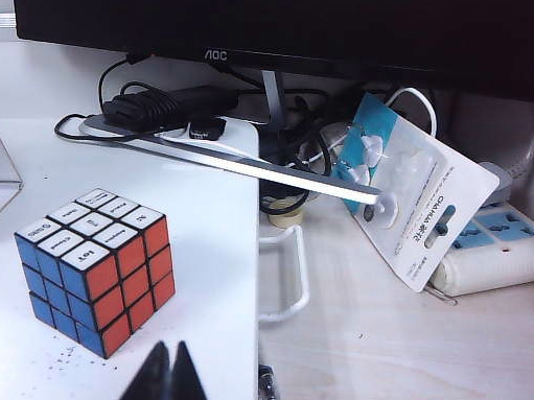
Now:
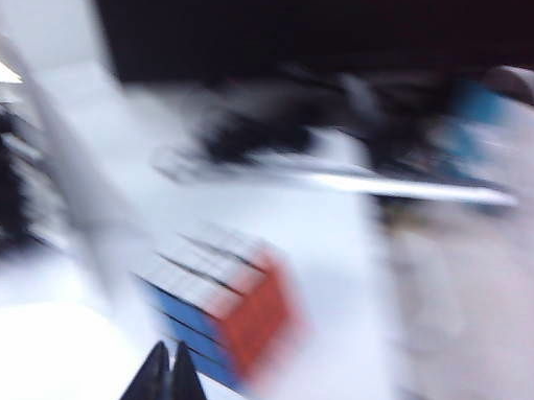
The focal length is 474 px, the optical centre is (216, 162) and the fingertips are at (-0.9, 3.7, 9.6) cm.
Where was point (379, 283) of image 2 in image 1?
[255, 263]
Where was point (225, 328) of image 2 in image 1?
[97, 289]
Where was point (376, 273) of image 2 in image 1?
[253, 253]
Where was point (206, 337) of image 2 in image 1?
[75, 297]
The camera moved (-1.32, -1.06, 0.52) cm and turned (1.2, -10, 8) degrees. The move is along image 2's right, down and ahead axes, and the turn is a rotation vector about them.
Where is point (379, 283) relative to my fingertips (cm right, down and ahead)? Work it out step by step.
In image 1: (255, 263)
Lens distortion: small
Without the rotation = (255, 263) rotated by (-1.2, 10, -8) degrees = (356, 264)
Parallax in x = 356 - 379 = -23 px
Pixels from centre = 356 - 216 = 140 px
Depth = (focal length · move right - pixels from centre · move ahead) / parallax = (474 · (-1.32) - 140 · 0.52) / (-23) = (-625.68 - 72.8) / (-23) = -698.48 / (-23) = 30.4 cm
Right of the camera = (x - centre x) · depth / focal length = (379 - 216) · 30.4 / 474 = 10.5 cm
Down from the camera = (y - centre y) · depth / focal length = (283 - 162) · 30.4 / 474 = 7.8 cm
Offset = (right, down, depth) - fingertips = (10.5, 7.8, 30.4) - (-0.9, 3.7, 9.6) = (11.4, 4.1, 20.8) cm
If I closed now, would that point be between the fingertips? no
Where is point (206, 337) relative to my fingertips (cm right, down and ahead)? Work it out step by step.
In image 1: (75, 297)
Lens distortion: small
Without the rotation = (75, 297) rotated by (-1.2, 10, -8) degrees = (181, 315)
Parallax in x = 181 - 206 = -25 px
Pixels from centre = 181 - 216 = -35 px
Depth = (focal length · move right - pixels from centre · move ahead) / parallax = (474 · (-1.32) - (-35) · 0.52) / (-25) = (-625.68 - (-18.2)) / (-25) = -607.48 / (-25) = 24.3 cm
Right of the camera = (x - centre x) · depth / focal length = (206 - 216) · 24.3 / 474 = -0.5 cm
Down from the camera = (y - centre y) · depth / focal length = (337 - 162) · 24.3 / 474 = 9.0 cm
Offset = (right, down, depth) - fingertips = (-0.5, 9.0, 24.3) - (-0.9, 3.7, 9.6) = (0.4, 5.3, 14.7) cm
If I closed now, would that point be between the fingertips? no
